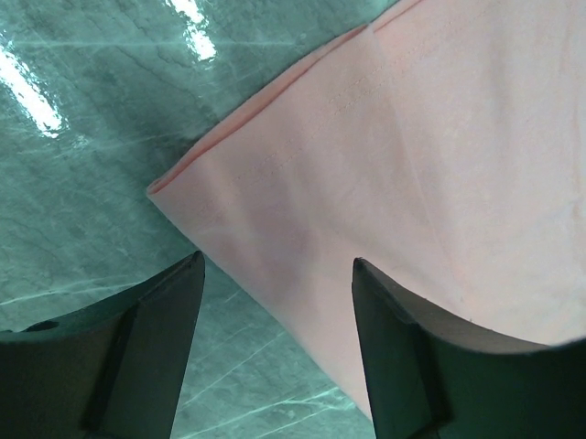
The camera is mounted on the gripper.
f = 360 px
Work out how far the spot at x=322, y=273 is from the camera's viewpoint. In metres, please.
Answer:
It's 0.214m away.
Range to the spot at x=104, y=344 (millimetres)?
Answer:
Maybe 72mm.
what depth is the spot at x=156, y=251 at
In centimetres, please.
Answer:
That's 17.3cm.
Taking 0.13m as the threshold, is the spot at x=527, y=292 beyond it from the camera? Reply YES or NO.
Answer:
YES.
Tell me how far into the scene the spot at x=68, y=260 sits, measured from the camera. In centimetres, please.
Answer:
I'd say 16.0cm.
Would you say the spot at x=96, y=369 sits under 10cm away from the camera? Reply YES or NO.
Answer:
YES.
